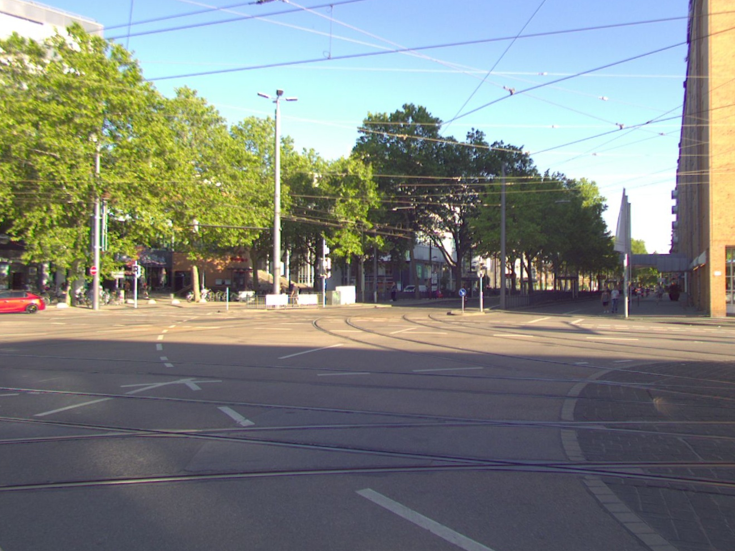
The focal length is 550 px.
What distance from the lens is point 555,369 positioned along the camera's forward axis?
1062cm

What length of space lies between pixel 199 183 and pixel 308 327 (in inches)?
1344

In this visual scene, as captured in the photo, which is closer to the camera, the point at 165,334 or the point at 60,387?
the point at 60,387

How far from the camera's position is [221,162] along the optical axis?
51.9 meters

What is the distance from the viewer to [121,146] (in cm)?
4523

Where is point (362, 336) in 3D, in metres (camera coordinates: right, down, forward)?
(-0.11, 1.92, 18.15)

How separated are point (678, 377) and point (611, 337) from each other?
9123 millimetres

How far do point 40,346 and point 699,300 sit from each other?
3947 centimetres

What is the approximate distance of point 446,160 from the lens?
54.8 m

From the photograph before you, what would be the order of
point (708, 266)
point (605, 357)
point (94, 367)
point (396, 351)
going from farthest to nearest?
point (708, 266), point (396, 351), point (605, 357), point (94, 367)

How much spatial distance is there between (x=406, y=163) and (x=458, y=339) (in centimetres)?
3997

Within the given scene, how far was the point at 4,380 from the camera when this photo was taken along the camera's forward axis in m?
9.67

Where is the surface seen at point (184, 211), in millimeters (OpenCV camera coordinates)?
(-17555, -6047, 55644)

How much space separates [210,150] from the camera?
183 feet

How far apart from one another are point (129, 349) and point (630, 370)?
11.6 meters

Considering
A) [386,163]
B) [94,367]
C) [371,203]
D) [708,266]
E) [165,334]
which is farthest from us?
[386,163]

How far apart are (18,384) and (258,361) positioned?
407cm

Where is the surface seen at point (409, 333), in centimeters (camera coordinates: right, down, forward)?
(149, 195, 1903)

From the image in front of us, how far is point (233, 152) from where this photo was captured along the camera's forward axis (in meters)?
53.1

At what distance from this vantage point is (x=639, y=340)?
1675 cm

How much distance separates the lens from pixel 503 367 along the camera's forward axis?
10.9 m

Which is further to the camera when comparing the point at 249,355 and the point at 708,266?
the point at 708,266

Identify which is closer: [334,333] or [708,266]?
[334,333]
